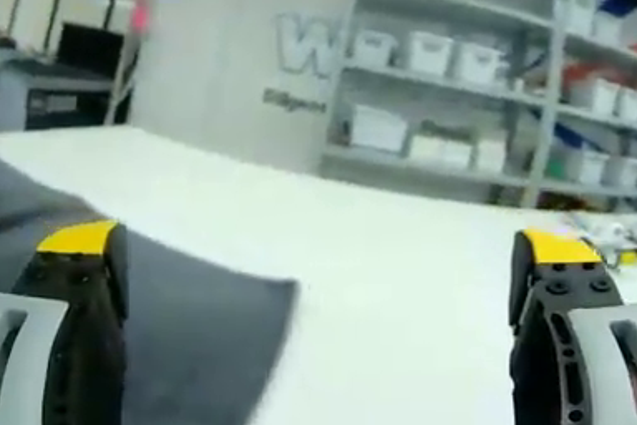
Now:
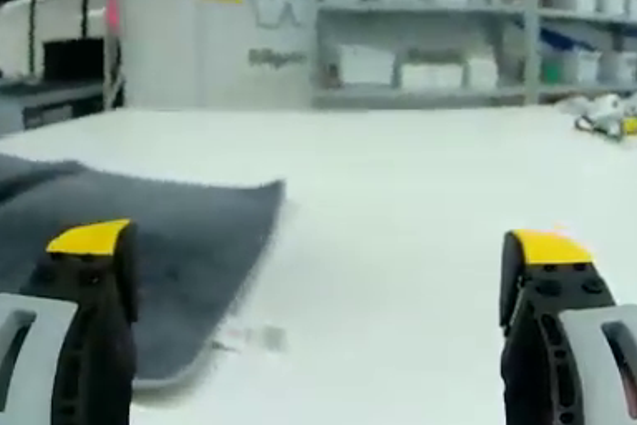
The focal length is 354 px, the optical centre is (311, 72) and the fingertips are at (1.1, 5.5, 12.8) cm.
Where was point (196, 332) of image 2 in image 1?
out of view
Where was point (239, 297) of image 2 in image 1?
[254, 411]
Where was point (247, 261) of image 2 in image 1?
[261, 372]
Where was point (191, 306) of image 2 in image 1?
[208, 413]
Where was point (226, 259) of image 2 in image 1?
[239, 364]
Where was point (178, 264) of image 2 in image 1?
[192, 364]
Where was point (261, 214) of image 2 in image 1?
[273, 315]
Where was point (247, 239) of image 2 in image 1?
[261, 345]
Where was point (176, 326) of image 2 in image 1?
out of view
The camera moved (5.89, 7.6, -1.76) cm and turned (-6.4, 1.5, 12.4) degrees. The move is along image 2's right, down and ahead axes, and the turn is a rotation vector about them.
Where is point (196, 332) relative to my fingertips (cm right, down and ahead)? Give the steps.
In image 1: out of view, so can't triangulate
Depth by eye ~ 16.9 cm
Right of the camera ~ -7.2 cm
Down from the camera ~ 16.4 cm
From the fingertips = (right, down, depth) - fingertips = (-7.2, 16.4, 16.9) - (1.1, 5.5, 12.8) = (-8.3, 10.9, 4.1) cm
If I closed now, would that point be between the fingertips? no
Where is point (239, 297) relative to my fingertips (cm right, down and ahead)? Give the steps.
In image 1: (254, 411)
Lens distortion: too large to triangulate
Depth by eye ~ 22.5 cm
Right of the camera ~ -5.4 cm
Down from the camera ~ 17.1 cm
From the fingertips = (right, down, depth) - fingertips = (-5.4, 17.1, 22.5) - (1.1, 5.5, 12.8) = (-6.5, 11.6, 9.7) cm
If I closed now, would that point be between the fingertips? no
